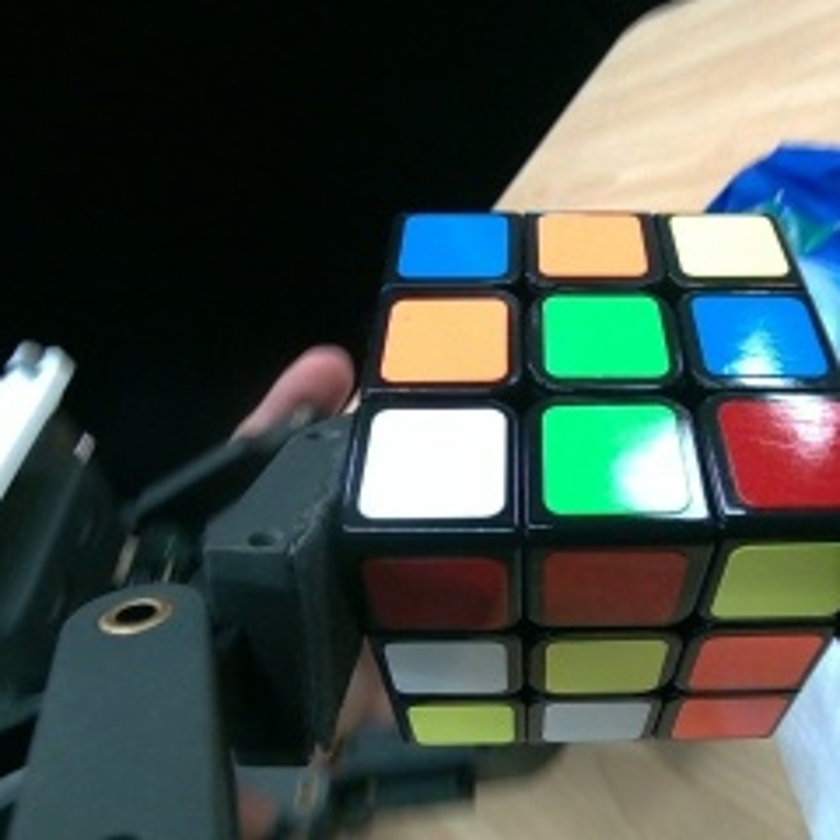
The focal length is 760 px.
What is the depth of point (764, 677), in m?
0.096
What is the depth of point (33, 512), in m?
0.148
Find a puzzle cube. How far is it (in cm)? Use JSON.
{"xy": [603, 467], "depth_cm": 8.0}
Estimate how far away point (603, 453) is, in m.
0.081
